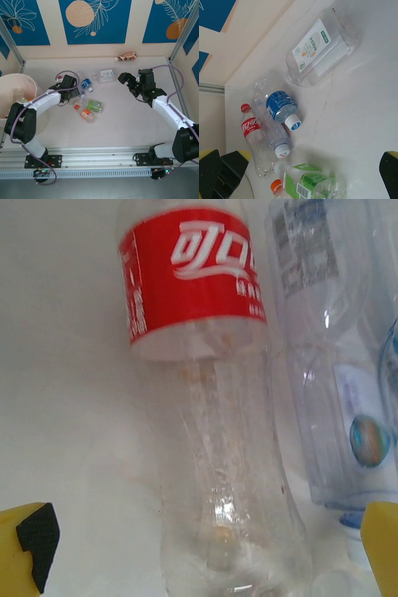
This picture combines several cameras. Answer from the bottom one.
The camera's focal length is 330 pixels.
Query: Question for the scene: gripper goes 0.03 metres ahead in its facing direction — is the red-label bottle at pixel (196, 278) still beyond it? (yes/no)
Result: Yes
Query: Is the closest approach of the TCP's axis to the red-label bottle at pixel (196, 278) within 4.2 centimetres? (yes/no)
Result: No
